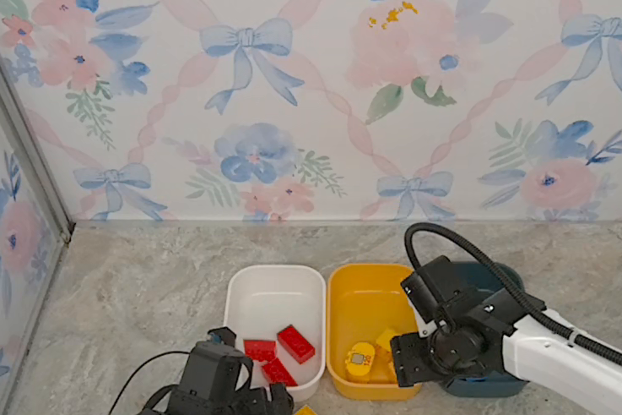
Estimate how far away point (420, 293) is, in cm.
72.4
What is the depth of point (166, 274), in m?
1.154
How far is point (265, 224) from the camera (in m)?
1.253
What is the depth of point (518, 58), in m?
1.008
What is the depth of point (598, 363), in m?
0.556
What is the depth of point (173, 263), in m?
1.173
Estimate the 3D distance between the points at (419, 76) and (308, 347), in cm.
47.7
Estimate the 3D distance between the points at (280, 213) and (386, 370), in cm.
42.1
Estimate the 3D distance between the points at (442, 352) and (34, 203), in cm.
84.7
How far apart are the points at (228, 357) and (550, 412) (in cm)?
55.5
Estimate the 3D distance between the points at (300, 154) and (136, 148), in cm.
29.6
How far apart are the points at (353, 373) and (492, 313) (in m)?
0.394
